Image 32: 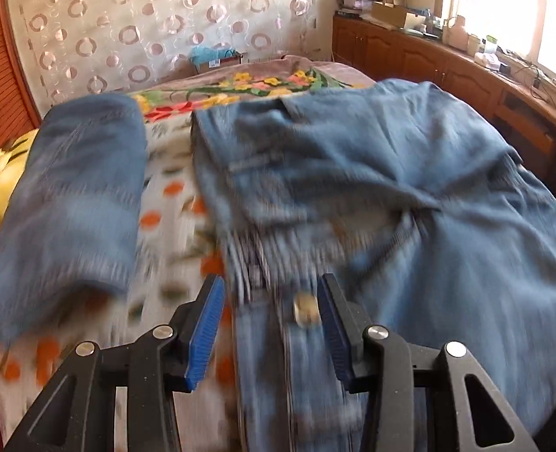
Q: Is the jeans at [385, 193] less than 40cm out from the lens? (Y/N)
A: Y
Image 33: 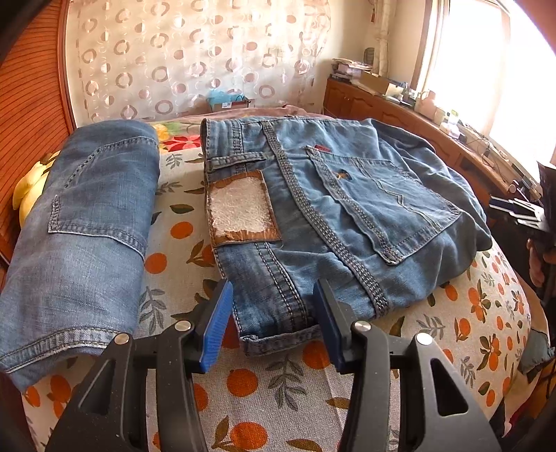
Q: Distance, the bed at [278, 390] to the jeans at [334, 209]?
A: 13.3cm
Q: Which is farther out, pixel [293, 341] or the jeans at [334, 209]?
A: the jeans at [334, 209]
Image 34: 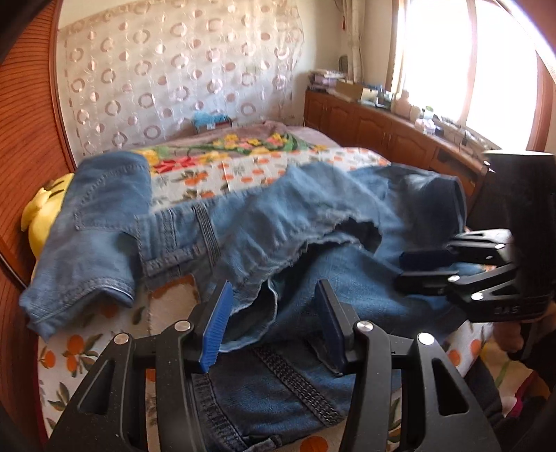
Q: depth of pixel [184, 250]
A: 18.0cm
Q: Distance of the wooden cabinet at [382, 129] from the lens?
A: 128.6cm
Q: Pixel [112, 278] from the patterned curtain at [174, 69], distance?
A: 193.4cm
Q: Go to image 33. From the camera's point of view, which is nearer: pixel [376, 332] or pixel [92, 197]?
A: pixel [376, 332]
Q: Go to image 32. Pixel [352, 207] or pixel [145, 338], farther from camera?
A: pixel [352, 207]
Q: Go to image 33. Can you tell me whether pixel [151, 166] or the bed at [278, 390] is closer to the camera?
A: the bed at [278, 390]
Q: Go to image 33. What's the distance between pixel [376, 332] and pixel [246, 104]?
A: 183.6cm
